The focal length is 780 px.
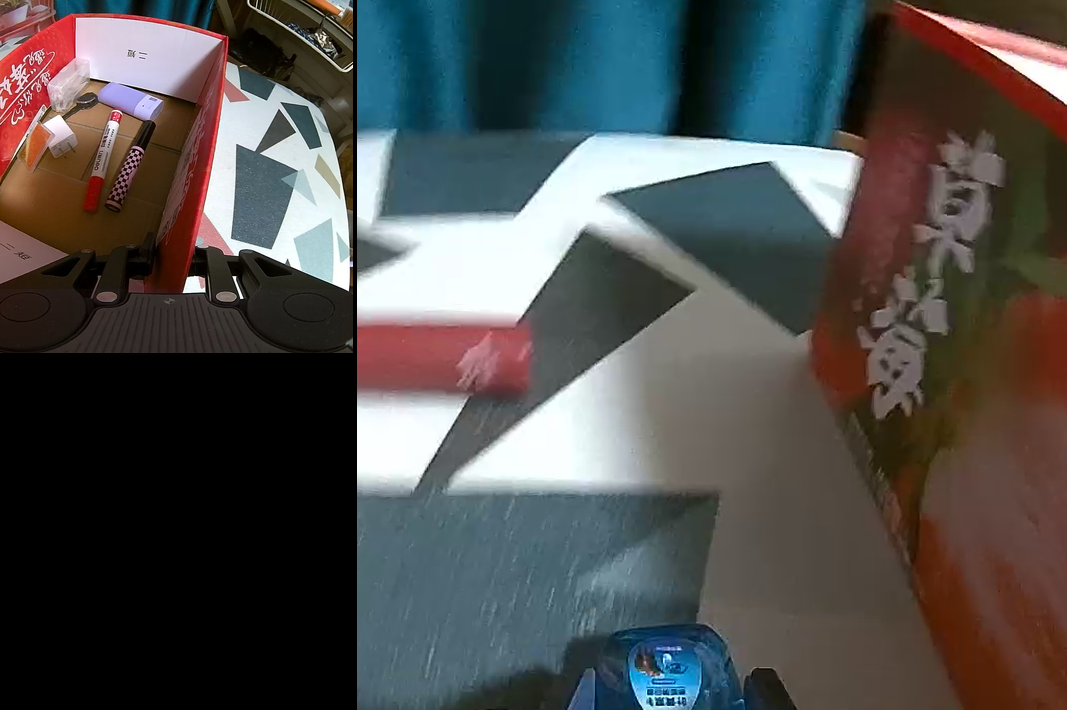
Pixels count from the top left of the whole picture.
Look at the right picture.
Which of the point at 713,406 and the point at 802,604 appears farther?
the point at 713,406

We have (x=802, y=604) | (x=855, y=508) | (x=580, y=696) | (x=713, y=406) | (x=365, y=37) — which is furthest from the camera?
(x=365, y=37)

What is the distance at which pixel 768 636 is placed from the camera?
17.6cm

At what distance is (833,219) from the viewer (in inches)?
14.38

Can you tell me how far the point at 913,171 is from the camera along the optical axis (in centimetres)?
19.6

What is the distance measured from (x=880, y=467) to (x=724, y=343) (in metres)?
0.08

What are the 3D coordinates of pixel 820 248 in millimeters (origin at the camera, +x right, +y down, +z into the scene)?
(47, -47, 336)

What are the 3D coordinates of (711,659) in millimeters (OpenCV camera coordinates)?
(0, 55, 134)

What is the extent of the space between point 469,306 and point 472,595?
12.1cm

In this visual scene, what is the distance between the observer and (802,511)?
0.694 feet

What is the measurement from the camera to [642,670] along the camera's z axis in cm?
12.9

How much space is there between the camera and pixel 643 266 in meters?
0.30

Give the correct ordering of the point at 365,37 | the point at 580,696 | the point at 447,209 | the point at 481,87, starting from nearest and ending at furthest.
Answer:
the point at 580,696, the point at 447,209, the point at 365,37, the point at 481,87

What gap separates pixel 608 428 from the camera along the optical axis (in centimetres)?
22.5

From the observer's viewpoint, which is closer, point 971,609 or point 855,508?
point 971,609

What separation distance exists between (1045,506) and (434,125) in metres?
0.38

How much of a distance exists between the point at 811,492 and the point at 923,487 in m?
0.04

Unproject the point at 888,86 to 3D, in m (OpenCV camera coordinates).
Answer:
(0.049, -0.076, 0.205)

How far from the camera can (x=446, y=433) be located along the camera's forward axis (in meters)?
0.21

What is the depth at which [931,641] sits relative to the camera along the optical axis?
0.18 meters

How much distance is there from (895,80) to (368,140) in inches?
11.40

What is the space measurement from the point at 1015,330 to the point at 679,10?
325 millimetres

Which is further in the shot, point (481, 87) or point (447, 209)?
point (481, 87)
